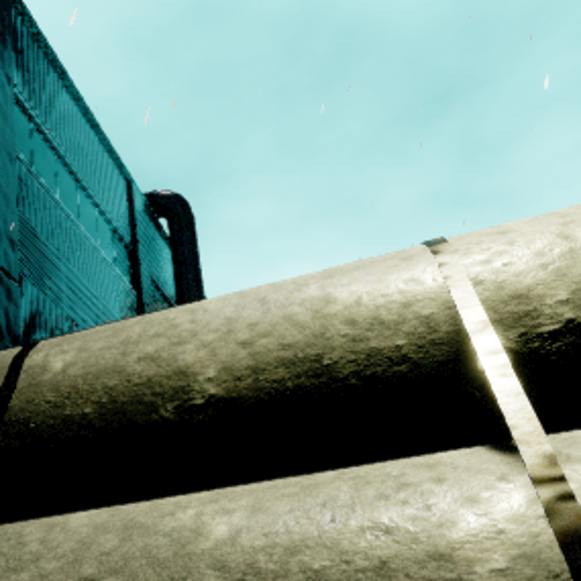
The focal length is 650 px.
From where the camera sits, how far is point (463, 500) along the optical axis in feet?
9.68

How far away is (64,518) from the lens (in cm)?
356

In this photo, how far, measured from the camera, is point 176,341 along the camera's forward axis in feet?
14.8

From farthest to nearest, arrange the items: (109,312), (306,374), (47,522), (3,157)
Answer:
(109,312), (3,157), (306,374), (47,522)

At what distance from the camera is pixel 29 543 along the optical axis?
3256mm

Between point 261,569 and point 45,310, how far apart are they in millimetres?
11220

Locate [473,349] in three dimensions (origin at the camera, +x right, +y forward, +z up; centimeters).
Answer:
(104, 409, -37)

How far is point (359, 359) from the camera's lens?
4152 mm

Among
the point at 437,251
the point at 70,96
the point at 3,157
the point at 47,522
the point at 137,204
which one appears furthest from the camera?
the point at 137,204

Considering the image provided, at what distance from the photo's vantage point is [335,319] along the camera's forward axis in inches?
171

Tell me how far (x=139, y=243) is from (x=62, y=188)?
15.4ft

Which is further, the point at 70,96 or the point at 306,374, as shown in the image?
the point at 70,96

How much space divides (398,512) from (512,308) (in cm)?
167

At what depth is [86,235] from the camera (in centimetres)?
1643

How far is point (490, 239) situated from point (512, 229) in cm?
19

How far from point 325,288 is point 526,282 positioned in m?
1.18

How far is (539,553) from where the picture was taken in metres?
2.67

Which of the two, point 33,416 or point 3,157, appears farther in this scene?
point 3,157

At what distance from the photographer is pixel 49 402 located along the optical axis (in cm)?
437

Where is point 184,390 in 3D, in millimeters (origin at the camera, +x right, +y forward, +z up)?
(-697, 4232, -652)

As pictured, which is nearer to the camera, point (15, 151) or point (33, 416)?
point (33, 416)

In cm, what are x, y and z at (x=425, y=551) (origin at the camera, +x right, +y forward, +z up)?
(56, 275, -110)

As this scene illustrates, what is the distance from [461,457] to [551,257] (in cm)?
152
